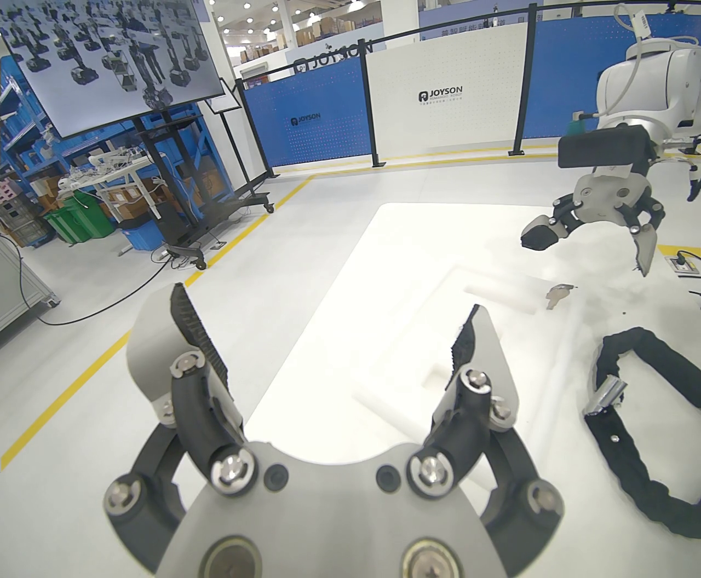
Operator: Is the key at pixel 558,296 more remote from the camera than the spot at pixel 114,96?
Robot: No.
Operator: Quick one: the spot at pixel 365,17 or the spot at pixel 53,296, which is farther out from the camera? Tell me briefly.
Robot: The spot at pixel 365,17 is the farther one.
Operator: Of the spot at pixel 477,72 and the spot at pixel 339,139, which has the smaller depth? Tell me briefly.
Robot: The nearer one is the spot at pixel 477,72.
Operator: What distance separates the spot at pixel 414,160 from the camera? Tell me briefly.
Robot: The depth is 9.5 feet.
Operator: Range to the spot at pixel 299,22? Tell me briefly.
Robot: I'd say 10.3 feet.
